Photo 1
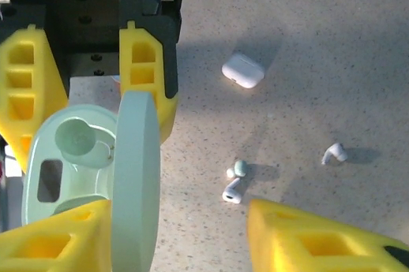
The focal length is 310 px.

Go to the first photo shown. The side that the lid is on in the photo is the left.
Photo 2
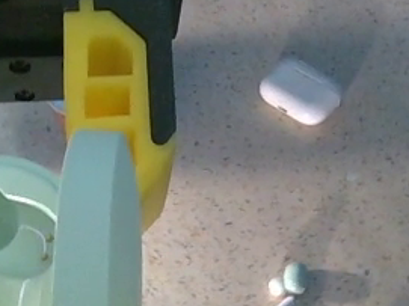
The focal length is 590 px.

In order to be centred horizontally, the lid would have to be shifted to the right.
